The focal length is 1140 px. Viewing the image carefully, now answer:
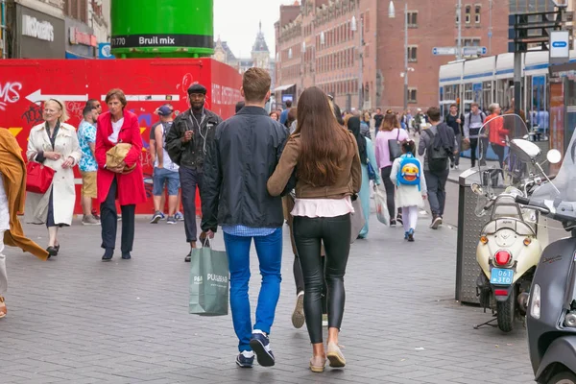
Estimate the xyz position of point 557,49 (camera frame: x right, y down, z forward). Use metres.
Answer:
(5.41, -2.86, 22.89)

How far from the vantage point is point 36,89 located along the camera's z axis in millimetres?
17531

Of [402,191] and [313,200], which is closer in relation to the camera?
[313,200]

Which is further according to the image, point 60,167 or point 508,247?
point 60,167

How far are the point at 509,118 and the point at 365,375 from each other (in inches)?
116

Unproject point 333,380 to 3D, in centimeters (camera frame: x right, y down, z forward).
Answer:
(27, 110, 666)

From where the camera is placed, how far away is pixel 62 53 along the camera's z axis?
28.5 metres

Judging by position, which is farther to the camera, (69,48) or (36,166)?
(69,48)

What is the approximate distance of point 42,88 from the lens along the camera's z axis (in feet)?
57.5

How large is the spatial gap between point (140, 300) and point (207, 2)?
7579 mm

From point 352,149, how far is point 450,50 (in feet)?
157

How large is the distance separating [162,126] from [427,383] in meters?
10.9

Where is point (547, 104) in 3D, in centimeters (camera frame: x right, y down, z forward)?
(711, -240, 3117)

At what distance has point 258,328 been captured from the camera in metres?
7.01

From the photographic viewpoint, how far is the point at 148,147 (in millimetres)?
17781

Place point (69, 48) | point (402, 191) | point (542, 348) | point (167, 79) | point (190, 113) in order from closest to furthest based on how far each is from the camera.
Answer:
1. point (542, 348)
2. point (190, 113)
3. point (402, 191)
4. point (167, 79)
5. point (69, 48)

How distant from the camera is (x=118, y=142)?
40.2ft

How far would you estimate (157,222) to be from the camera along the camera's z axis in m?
17.0

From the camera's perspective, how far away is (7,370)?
6922 mm

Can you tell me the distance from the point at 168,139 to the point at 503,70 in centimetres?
2614

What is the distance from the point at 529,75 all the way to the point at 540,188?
29.1 metres

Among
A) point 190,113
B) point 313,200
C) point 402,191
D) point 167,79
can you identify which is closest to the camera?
point 313,200

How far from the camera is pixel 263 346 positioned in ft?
22.4
